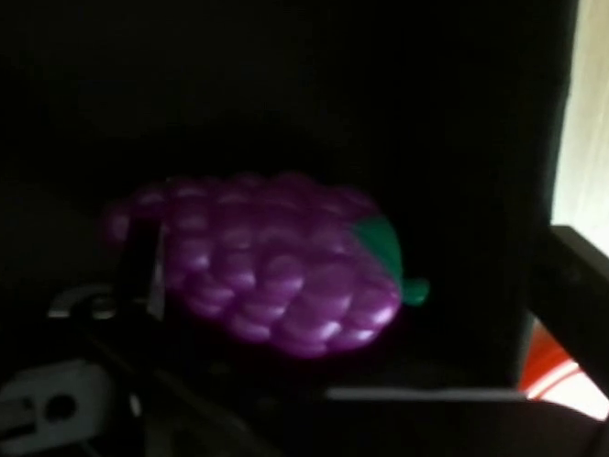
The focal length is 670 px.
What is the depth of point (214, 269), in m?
0.160
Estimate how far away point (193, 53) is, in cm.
18.3
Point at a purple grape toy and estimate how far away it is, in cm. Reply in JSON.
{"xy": [280, 255], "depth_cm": 16.2}
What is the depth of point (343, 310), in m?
0.160
